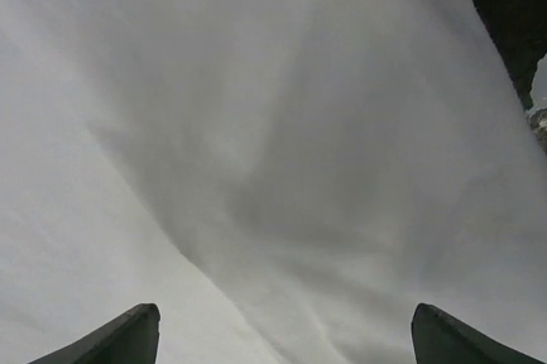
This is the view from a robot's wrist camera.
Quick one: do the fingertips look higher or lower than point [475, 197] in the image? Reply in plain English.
The fingertips are lower in the image.
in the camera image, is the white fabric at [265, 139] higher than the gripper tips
Yes.
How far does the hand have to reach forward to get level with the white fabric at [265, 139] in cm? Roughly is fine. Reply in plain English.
3 cm forward.
